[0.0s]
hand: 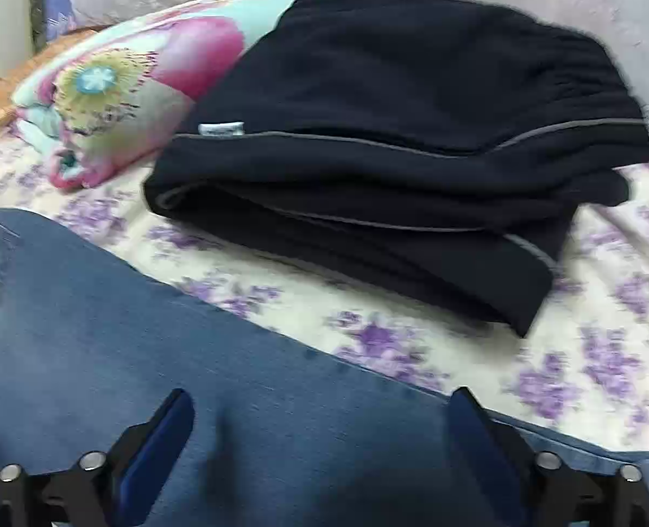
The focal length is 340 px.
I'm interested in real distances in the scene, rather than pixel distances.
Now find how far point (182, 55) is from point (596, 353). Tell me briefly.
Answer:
Roughly 41.5 cm.
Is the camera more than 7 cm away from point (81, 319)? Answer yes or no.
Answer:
Yes.
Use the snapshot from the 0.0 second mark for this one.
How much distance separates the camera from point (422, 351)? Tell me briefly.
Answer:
Approximately 17.3 cm.
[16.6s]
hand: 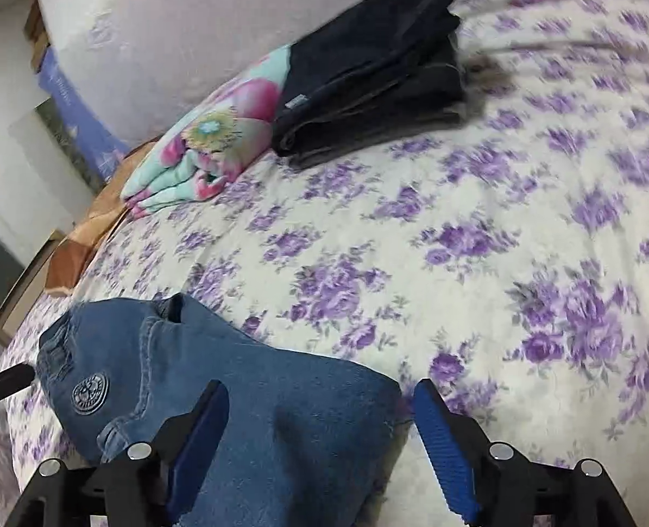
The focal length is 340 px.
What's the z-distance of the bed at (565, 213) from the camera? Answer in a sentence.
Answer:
That's 17.7 cm.
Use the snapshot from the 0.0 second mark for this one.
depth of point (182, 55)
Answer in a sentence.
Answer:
It's about 24.1 cm away.
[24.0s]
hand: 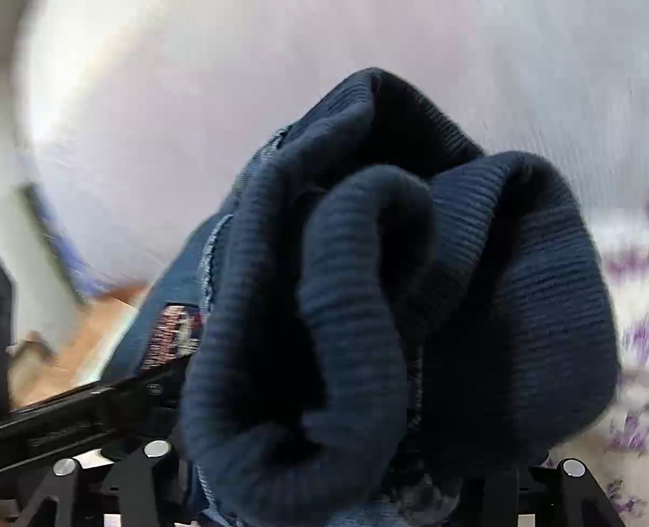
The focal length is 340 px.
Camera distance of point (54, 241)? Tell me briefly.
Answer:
124.5 cm from the camera.
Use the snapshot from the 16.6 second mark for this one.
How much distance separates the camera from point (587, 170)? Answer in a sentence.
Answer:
It's roughly 19.2 cm from the lens.
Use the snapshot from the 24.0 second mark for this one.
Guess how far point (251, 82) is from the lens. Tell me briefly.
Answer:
About 41.6 cm from the camera.
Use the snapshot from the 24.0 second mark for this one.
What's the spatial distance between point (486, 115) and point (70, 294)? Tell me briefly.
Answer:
About 184.1 cm apart.
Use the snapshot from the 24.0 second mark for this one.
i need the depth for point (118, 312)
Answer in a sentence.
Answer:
I'd say 71.7 cm.
